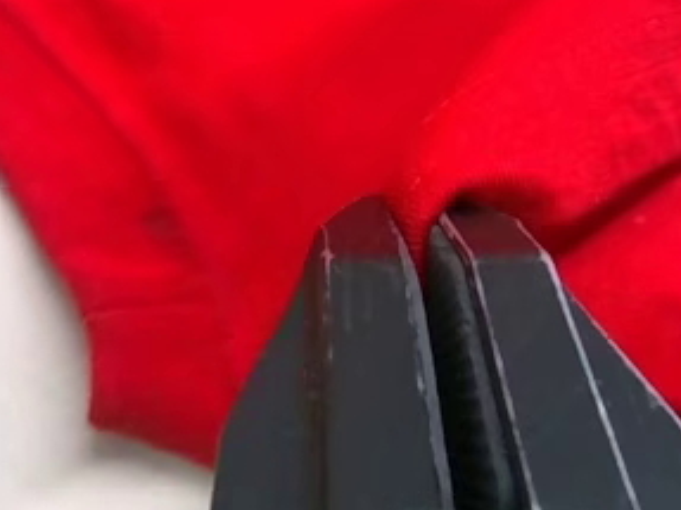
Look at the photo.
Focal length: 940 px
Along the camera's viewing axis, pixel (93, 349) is 4.6 inches out.
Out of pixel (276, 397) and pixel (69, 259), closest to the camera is pixel (276, 397).
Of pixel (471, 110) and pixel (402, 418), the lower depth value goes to pixel (402, 418).
